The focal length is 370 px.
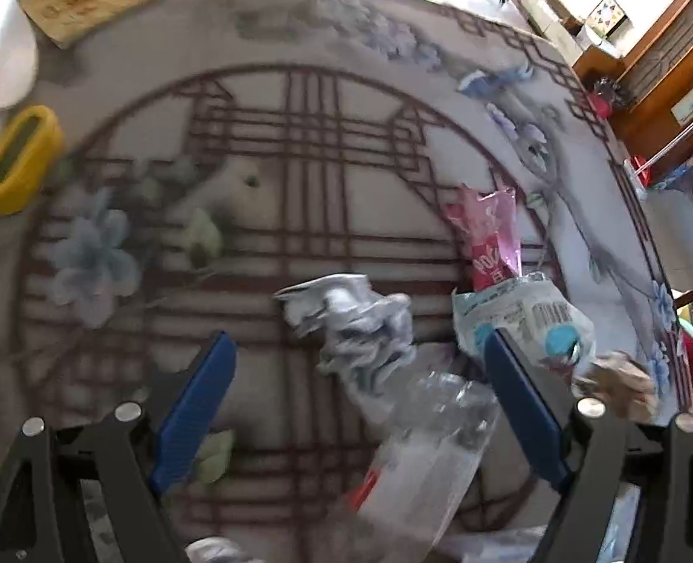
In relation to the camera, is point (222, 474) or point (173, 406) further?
point (222, 474)

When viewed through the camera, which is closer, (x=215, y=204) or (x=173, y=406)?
(x=173, y=406)

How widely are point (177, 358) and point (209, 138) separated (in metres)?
0.16

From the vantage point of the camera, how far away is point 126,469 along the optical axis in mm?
59

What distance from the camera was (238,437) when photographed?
19.5 cm

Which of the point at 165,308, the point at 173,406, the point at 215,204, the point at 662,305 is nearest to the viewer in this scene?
the point at 173,406

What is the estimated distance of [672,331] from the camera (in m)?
0.33

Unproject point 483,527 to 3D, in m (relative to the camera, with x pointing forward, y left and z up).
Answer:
(0.206, -0.091, -0.176)

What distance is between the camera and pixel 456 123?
1.089ft

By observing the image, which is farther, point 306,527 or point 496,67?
point 496,67

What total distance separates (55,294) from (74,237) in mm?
42

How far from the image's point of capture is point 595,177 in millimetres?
374

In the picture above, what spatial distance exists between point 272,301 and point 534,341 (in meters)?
0.16

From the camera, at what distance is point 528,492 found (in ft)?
0.73

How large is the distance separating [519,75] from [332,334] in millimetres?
453

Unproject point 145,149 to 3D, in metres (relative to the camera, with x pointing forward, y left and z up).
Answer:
(0.238, 0.154, 0.095)

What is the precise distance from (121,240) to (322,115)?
0.624ft

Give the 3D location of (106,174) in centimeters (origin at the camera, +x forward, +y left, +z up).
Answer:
(22.3, 17.8, 7.2)

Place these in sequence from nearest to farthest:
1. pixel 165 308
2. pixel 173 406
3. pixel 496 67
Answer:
pixel 173 406
pixel 165 308
pixel 496 67

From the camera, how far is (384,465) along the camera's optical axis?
16.4 centimetres

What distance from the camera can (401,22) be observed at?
0.38 m

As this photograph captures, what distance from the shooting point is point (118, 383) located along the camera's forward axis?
0.18 metres

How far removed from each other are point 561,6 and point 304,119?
2.99m
